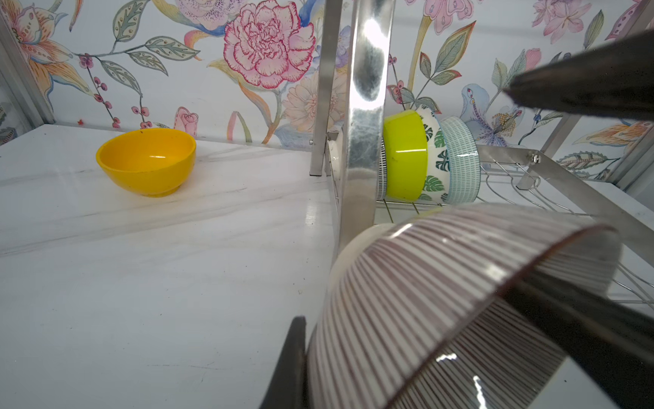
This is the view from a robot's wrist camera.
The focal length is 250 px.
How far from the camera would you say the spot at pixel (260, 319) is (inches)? About 9.6 inches.
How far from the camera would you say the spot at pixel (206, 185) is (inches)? About 14.7 inches.
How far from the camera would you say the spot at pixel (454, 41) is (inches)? About 17.1 inches.
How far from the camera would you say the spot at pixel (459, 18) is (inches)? About 16.3 inches.
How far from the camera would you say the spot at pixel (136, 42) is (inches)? About 16.2 inches.
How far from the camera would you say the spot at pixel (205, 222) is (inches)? About 12.6 inches.
